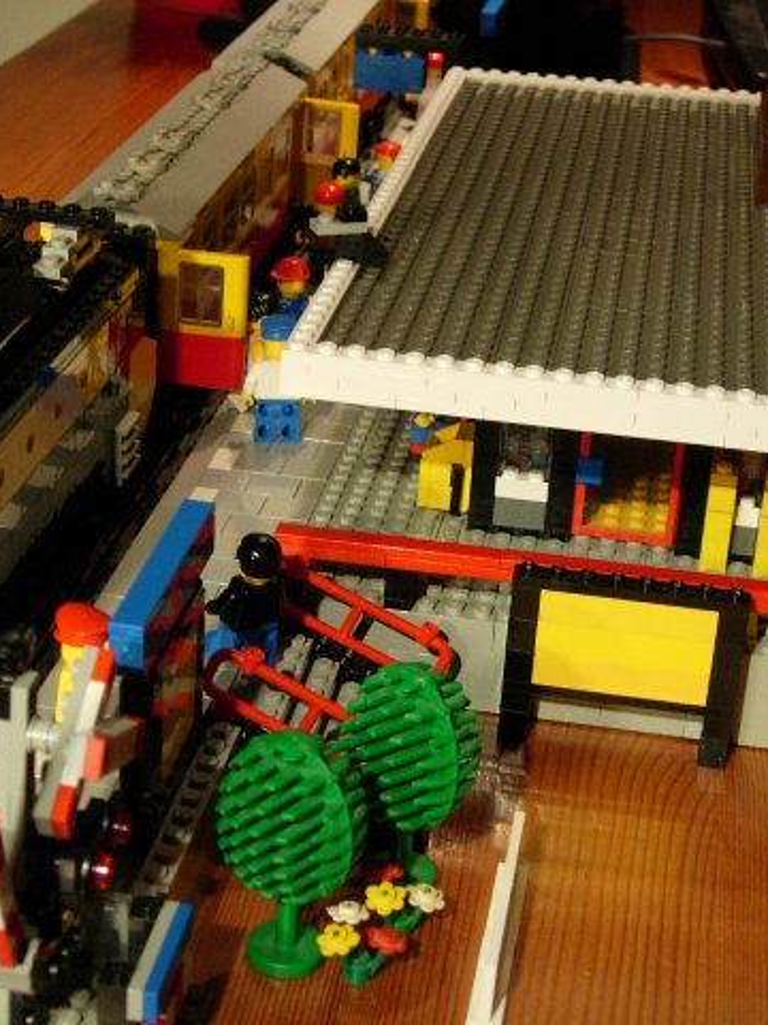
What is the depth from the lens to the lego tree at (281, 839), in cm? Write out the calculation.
Opposite edges: (282, 730), (304, 976)
Real size across the view: about 5.7 cm
Apparent size = sqrt((304 - 282)^2 + (976 - 730)^2) = 247 px
Focal length: about 2010 px
Depth = focal length * real size / apparent size = 2010 * 5.7 / 247 = 46.4 cm
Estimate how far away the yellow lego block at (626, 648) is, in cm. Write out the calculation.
Opposite edges: (535, 637), (714, 660)
Real size across the view: about 5.0 cm
Apparent size = sqrt((714 - 535)^2 + (660 - 637)^2) = 180 px
Depth = focal length * real size / apparent size = 2010 * 5.0 / 180 = 55.8 cm
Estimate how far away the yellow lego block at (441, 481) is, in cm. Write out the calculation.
Opposite edges: (452, 438), (452, 513)
Real size across the view: about 2.4 cm
Apparent size = 513 - 438 = 75 px
Depth = focal length * real size / apparent size = 2010 * 2.4 / 75 = 64.3 cm
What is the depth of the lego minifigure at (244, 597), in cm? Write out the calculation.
Opposite edges: (249, 533), (242, 648)
Real size across the view: about 3.3 cm
Apparent size = sqrt((249 - 242)^2 + (648 - 533)^2) = 115 px
Depth = focal length * real size / apparent size = 2010 * 3.3 / 115 = 57.7 cm
